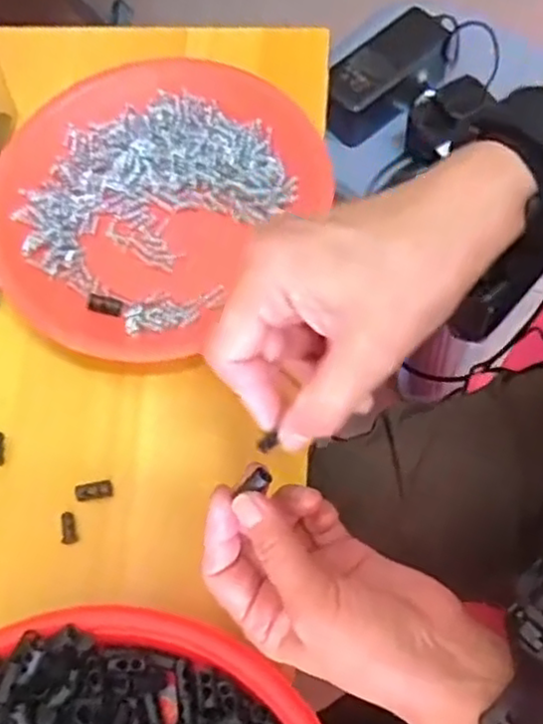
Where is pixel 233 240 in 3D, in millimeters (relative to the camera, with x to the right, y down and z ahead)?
(-21, -69, 420)

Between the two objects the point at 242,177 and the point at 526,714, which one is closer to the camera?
the point at 526,714

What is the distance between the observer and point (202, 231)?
426 mm

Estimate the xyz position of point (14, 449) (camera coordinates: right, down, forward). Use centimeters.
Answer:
(-14.1, 5.0, 38.5)

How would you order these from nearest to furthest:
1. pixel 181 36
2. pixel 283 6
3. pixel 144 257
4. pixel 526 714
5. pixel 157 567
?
pixel 526 714 < pixel 157 567 < pixel 144 257 < pixel 181 36 < pixel 283 6

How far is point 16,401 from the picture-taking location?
396mm

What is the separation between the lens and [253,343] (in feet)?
0.887

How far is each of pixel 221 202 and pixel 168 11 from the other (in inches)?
45.82

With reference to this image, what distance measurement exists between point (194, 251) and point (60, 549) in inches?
7.34

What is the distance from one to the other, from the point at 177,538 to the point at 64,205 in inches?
8.34

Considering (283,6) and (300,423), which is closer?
(300,423)

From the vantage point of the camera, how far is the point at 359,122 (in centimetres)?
69.3

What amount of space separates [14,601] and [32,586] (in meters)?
0.011

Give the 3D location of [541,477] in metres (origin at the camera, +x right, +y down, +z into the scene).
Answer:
(0.172, 0.074, 0.420)

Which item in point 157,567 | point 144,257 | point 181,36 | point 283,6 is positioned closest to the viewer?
point 157,567

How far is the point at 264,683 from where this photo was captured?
0.976 feet

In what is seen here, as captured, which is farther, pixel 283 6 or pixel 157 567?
pixel 283 6

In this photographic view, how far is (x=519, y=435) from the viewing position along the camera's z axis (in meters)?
0.425

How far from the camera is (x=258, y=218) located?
42.1cm

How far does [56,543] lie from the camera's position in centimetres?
36.1

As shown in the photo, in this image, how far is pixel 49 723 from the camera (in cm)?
29.6

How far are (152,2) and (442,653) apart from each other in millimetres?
1435

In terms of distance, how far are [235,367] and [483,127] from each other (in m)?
0.132
